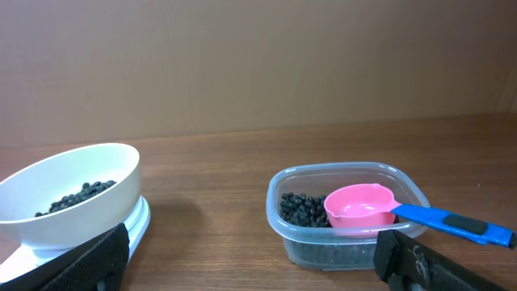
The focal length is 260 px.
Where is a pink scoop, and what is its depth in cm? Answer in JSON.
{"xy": [361, 205], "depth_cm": 29.4}
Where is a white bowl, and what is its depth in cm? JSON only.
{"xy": [69, 194], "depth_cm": 37.7}
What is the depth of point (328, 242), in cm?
23.5
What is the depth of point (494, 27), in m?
0.51
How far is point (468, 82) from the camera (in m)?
0.56
